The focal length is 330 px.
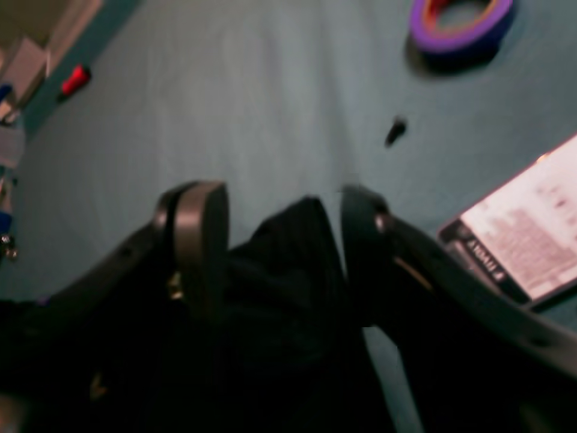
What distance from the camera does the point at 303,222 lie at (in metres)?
0.199

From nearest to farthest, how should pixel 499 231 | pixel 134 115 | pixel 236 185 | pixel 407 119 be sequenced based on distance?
pixel 499 231 → pixel 407 119 → pixel 236 185 → pixel 134 115

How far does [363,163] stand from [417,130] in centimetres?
3.6

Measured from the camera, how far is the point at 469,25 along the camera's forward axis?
0.171 metres

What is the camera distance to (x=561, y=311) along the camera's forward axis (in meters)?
0.142

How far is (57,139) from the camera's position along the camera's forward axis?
496 millimetres

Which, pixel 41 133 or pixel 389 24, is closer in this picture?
pixel 389 24

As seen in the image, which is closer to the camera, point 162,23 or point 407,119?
point 407,119

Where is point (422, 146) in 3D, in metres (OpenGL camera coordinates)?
(0.077, 0.040, -0.190)

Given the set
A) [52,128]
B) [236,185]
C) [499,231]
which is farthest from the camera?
[52,128]

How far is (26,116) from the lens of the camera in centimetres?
60.7

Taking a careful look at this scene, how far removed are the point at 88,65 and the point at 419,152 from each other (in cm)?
50.7

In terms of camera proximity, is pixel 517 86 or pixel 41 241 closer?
pixel 517 86

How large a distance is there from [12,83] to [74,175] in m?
0.438

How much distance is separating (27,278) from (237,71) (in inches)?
17.02

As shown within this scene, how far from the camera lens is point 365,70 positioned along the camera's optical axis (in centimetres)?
22.0

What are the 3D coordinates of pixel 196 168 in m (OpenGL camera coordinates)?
(-0.083, 0.043, -0.297)

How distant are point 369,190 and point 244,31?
19.9 cm

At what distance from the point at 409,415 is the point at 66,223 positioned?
445 millimetres

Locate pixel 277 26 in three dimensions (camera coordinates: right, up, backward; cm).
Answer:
(-0.9, 15.8, -27.3)

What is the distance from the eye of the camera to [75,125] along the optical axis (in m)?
0.467

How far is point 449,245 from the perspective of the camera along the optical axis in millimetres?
157

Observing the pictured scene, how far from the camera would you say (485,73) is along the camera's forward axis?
0.179 meters
